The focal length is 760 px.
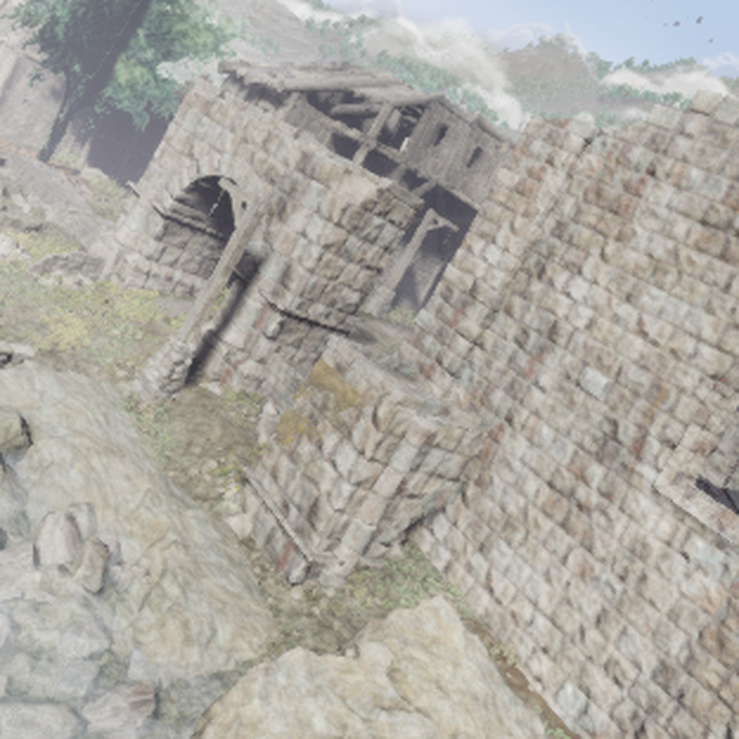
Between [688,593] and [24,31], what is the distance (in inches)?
1646

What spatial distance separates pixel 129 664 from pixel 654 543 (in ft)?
25.5

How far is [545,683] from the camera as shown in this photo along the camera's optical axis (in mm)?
13027

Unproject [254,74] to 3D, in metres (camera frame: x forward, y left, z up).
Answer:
(29.58, 4.76, 12.27)

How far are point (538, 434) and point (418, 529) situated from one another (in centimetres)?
299

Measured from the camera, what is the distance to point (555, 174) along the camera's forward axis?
1403 centimetres

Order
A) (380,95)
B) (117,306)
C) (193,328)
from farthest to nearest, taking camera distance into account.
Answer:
(380,95) → (117,306) → (193,328)

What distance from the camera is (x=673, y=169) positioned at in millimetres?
13043

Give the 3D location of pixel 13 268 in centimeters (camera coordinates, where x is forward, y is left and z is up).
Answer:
(1944, 961, 273)

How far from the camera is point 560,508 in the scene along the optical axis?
13.5 m

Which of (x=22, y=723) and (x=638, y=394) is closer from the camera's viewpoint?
(x=22, y=723)

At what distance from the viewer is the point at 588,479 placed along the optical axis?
13242mm

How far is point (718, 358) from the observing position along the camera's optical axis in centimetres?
1228

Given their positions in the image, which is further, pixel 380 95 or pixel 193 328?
pixel 380 95

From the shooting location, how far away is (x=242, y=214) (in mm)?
16064

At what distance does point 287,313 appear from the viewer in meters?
17.5

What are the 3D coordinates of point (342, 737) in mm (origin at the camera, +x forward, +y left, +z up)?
(9191, 358, -3933)

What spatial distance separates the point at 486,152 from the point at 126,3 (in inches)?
735

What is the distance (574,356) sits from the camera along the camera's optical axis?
1367 centimetres

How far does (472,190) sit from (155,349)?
17.1 meters

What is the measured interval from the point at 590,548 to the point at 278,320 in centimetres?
820

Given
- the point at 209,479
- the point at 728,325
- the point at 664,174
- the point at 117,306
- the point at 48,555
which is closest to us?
the point at 48,555

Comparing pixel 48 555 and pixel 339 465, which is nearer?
pixel 48 555
